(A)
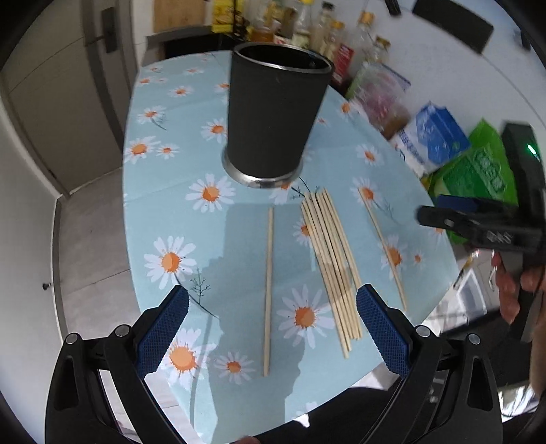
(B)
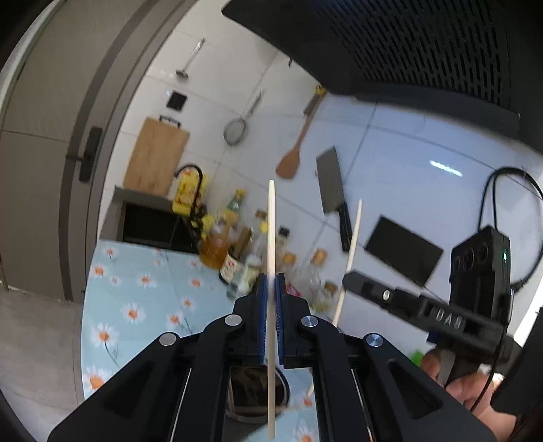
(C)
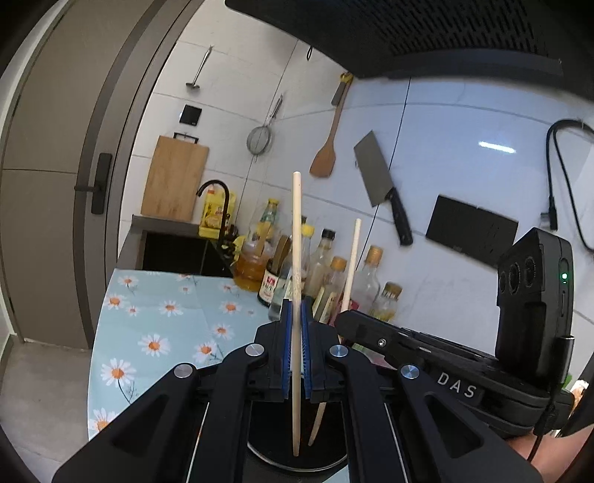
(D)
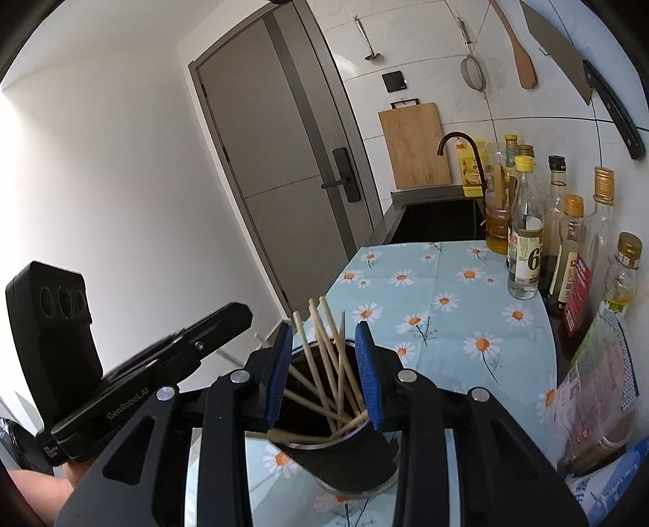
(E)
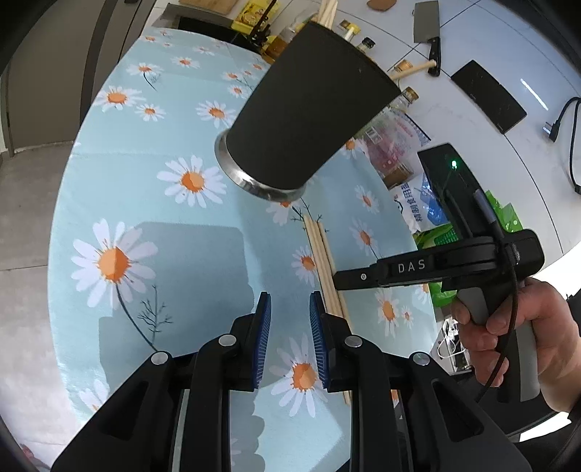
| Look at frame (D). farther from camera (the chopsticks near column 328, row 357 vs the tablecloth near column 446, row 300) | tablecloth |
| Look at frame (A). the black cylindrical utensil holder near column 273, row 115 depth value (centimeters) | 18 |
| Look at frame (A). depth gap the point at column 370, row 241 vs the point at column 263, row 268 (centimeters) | 4 |
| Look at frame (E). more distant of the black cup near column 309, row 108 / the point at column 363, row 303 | point at column 363, row 303 |
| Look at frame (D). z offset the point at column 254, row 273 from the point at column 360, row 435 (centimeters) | 166 |
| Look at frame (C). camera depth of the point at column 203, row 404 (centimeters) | 6 |
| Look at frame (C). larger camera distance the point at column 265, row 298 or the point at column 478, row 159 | point at column 265, row 298 |
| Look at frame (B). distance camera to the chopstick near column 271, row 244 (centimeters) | 14 |
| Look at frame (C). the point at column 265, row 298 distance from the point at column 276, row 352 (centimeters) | 54 |
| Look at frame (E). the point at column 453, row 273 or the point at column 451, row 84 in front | point at column 453, row 273 |
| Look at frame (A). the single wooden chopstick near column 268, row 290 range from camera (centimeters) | 22 |
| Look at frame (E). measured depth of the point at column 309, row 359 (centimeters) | 16 |
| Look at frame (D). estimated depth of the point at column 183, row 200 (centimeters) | 129 |
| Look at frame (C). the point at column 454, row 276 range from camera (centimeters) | 34 |
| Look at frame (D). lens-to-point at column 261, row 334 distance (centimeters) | 182 |
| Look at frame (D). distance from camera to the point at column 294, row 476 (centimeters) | 23 |
